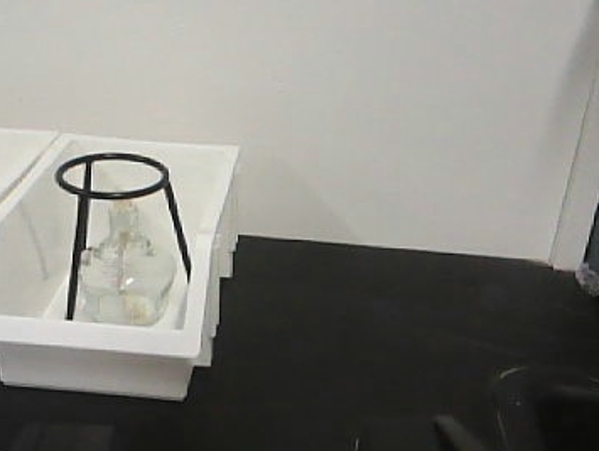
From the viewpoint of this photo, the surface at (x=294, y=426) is 55 centimetres away.
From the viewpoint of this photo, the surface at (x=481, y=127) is 75 centimetres away.
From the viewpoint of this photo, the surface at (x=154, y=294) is 62 centimetres away.
